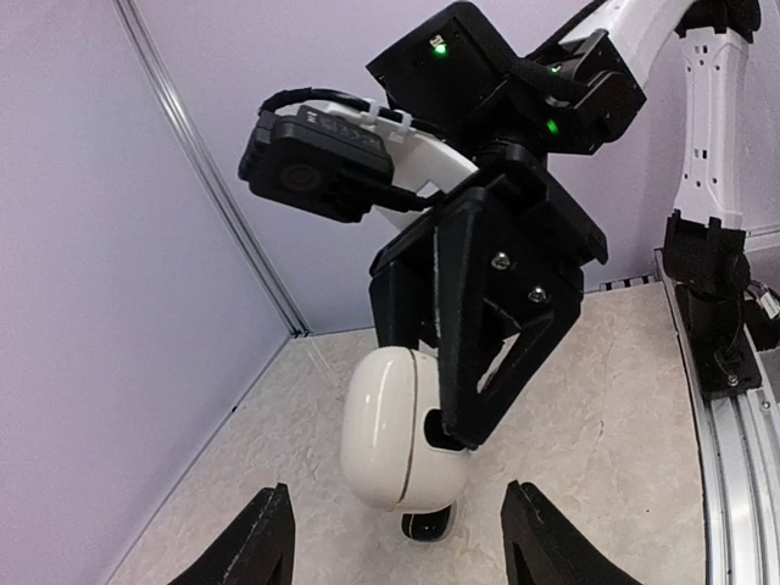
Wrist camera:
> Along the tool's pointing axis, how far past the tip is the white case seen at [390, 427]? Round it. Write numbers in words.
Three centimetres
